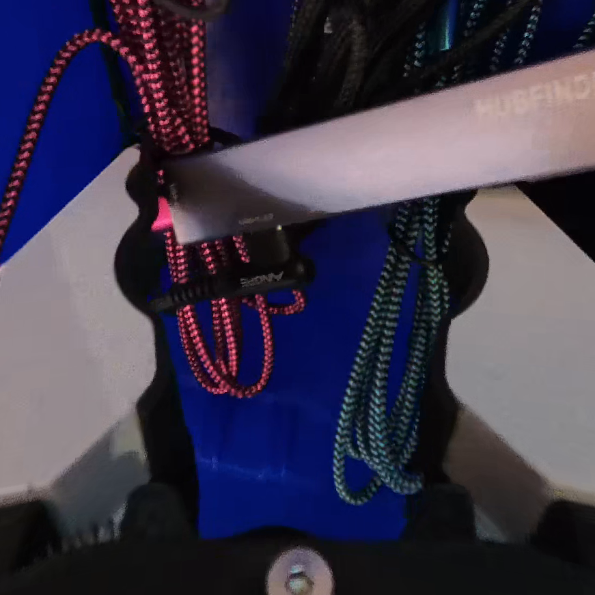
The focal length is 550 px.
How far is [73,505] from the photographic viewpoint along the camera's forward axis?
0.069 m

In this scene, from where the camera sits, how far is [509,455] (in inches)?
2.66

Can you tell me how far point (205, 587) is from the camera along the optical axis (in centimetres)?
5.4

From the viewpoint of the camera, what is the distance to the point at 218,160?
0.119 meters

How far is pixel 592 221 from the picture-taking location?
5.17 inches

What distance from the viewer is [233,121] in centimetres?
18.0

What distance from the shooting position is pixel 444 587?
0.178 ft
